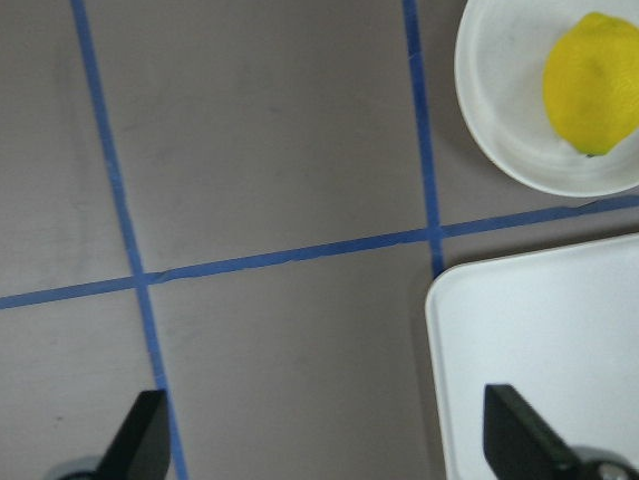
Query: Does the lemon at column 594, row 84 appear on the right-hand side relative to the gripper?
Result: yes
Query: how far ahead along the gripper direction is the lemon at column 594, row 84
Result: Still 18.5 centimetres.
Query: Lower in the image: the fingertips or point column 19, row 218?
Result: The fingertips are lower in the image.
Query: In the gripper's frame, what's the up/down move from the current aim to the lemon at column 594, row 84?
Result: You need 12.2 centimetres up.
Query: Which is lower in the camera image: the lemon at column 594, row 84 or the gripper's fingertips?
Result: In the camera image, the gripper's fingertips appear lower than the lemon at column 594, row 84.
